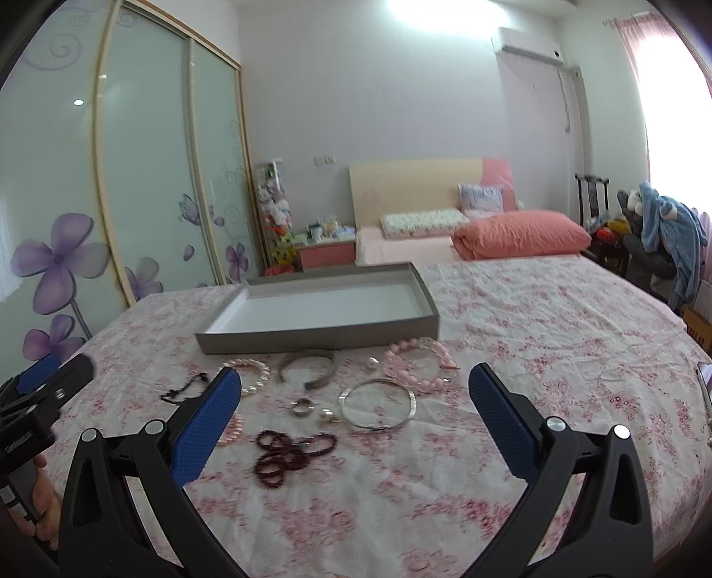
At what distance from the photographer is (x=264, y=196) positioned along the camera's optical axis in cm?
206.9

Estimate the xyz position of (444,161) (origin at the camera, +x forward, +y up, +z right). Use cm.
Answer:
(205.5, 107.7, 75.1)

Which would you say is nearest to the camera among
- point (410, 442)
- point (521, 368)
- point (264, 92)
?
point (410, 442)

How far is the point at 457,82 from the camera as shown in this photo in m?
1.80

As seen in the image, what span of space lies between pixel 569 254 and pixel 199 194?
211.0cm

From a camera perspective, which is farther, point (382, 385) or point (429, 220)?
point (429, 220)

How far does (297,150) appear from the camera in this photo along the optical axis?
6.908 ft

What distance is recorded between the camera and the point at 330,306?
0.43m

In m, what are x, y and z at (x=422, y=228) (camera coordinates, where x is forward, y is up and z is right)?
(1.844, 0.418, 0.462)

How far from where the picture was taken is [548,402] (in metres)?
0.19

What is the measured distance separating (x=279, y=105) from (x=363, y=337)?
7.916ft

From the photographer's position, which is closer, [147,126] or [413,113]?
[147,126]

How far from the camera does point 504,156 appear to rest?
2.05 meters

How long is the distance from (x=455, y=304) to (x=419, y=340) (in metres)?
0.11

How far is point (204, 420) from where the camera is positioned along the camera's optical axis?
7.2 cm

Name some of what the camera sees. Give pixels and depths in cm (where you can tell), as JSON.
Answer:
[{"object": "grey cuff", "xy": [307, 368], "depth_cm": 29.9}, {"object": "pale pink bead bracelet", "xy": [421, 365]}, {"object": "small ring", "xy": [304, 407]}, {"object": "thin silver bangle", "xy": [377, 403]}]

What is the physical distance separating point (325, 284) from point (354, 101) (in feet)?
6.98

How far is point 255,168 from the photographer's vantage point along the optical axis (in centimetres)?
208.5
